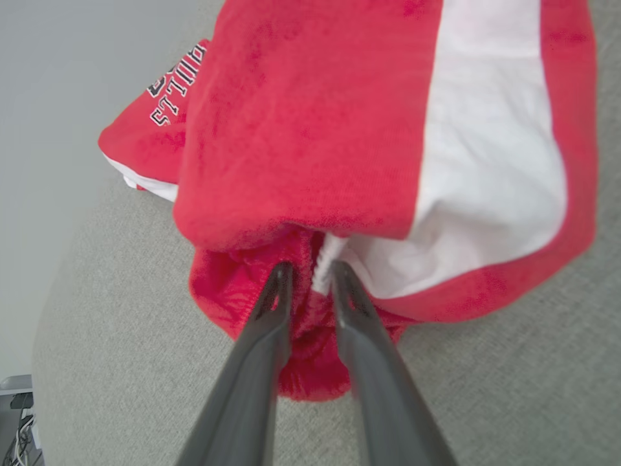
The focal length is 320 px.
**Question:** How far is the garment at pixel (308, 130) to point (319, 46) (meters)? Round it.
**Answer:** 0.04

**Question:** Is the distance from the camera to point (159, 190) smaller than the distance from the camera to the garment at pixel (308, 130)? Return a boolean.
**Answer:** False

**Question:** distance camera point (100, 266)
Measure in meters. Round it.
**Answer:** 0.28

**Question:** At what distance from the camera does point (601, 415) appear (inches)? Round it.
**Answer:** 4

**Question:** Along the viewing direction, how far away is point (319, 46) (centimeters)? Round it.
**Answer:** 12

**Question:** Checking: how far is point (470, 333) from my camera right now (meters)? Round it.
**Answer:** 0.12

